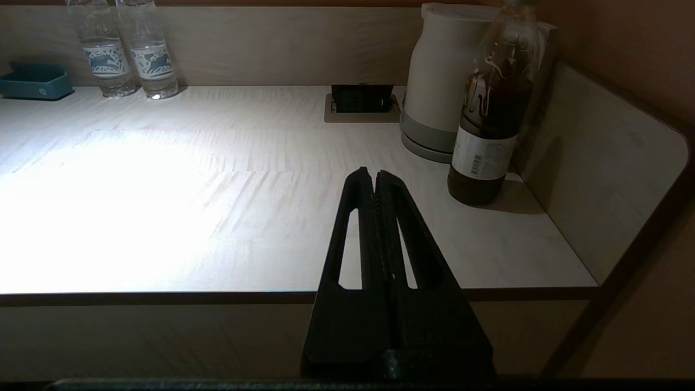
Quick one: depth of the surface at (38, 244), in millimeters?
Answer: 367
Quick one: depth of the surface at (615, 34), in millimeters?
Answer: 333
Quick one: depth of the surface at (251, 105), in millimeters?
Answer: 649
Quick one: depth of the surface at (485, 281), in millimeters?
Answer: 337
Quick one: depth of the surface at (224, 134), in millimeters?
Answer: 559
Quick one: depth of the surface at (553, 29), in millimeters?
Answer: 363
